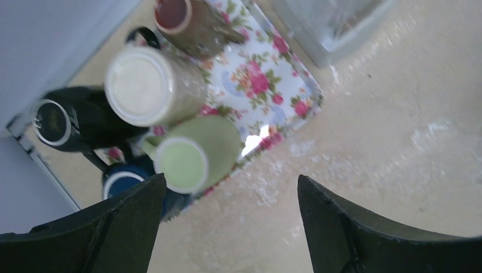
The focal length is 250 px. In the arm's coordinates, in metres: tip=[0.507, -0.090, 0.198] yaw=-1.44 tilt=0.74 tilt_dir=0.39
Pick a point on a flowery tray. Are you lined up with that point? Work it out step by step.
Flowery tray: at (265, 91)
Where the gripper would land if lowered vertically: (268, 139)
Gap right in the image ≈ -0.005 m
Gap up in the image ≈ 0.061 m
Image right, in the arm's axes = (cos(yaw), sin(yaw)) = (cos(-1.44), sin(-1.44)) = (0.130, -0.991)
Image up, in the arm's axes = (-sin(yaw), cos(yaw)) = (0.991, 0.130)
Move = gap right × image right + gap up × image up = -0.005 × (0.130, -0.991) + 0.061 × (0.991, 0.130) = (0.060, 0.013) m
Target = tip + move = (0.507, -0.090) + (0.060, 0.013) = (0.567, -0.077) m
Length of the move = √(0.060² + 0.013²) = 0.061 m
Lined up (within 0.02 m)? 0.061 ≥ 0.02, so no
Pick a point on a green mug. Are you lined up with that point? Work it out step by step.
Green mug: at (195, 154)
Where the gripper would land if lowered vertically: (268, 139)
Gap right in the image ≈ -0.057 m
Gap up in the image ≈ -0.003 m
Image right, in the arm's axes = (cos(yaw), sin(yaw)) = (cos(-1.44), sin(-1.44)) = (0.130, -0.991)
Image up, in the arm's axes = (-sin(yaw), cos(yaw)) = (0.991, 0.130)
Move = gap right × image right + gap up × image up = -0.057 × (0.130, -0.991) + (-0.003) × (0.991, 0.130) = (-0.010, 0.056) m
Target = tip + move = (0.507, -0.090) + (-0.010, 0.056) = (0.497, -0.034) m
Length of the move = √((-0.010)² + 0.056²) = 0.057 m
Lined up (within 0.02 m)? 0.057 ≥ 0.02, so no
